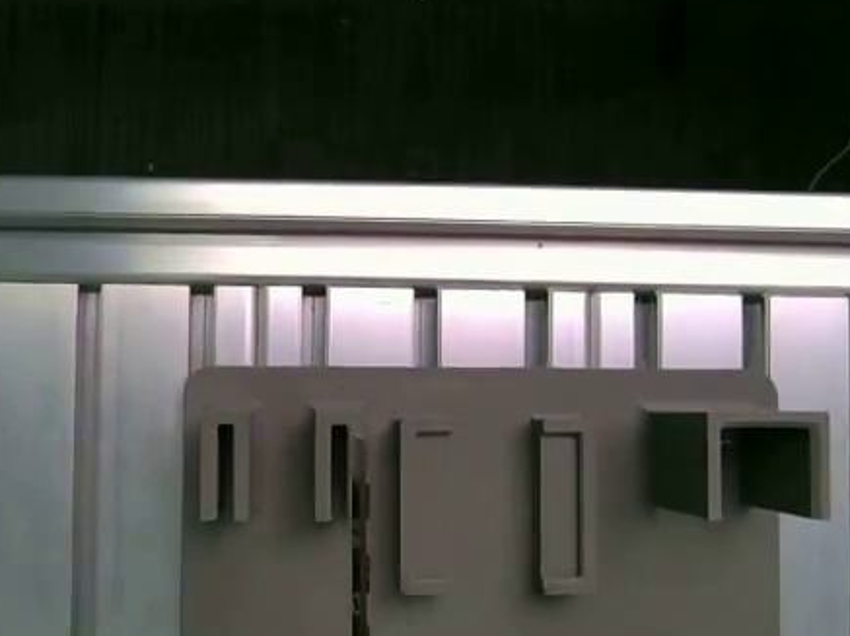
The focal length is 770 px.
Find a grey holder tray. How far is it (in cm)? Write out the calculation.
Pixel: (574, 524)
Endpoints: (184, 600), (777, 606)
Apparent span = √((777 - 184)² + (606 - 600)²) = 593 px
Actual span ≈ 20.6 cm
Distance from the camera = focal length · actual span / apparent span = 770 · 20.6 / 593 = 26.7 cm
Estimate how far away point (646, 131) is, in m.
1.09
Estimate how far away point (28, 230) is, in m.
0.27
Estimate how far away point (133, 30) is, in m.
1.07
